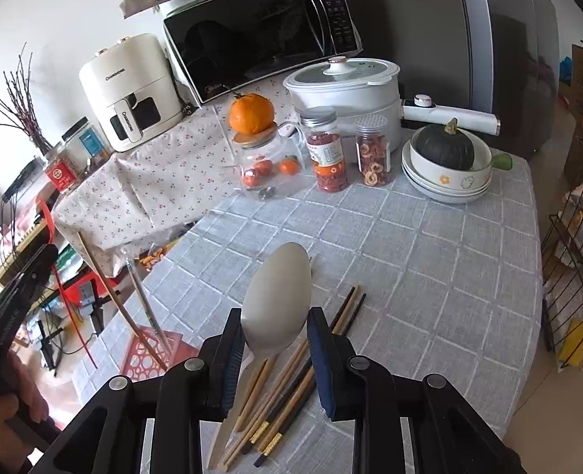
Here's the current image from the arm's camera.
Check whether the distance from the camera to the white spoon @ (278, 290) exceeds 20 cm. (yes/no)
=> no
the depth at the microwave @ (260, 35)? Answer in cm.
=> 46.8 cm
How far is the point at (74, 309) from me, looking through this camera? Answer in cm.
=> 77.3 cm
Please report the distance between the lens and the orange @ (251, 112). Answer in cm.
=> 38.6 cm
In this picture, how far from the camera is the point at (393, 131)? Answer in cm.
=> 44.1 cm
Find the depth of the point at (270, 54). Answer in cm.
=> 51.3 cm
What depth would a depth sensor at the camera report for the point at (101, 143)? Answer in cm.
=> 53.9 cm
